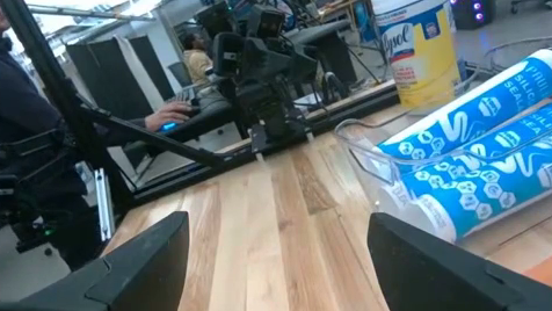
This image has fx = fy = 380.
| pixel column 476, row 0 distance from viewpoint | 449 centimeters. |
| estimated 3D distance, pixel column 252, row 229 to pixel column 481, row 163 | 28 centimeters. |
| pixel column 136, row 229 depth (from camera) | 66 centimeters. |
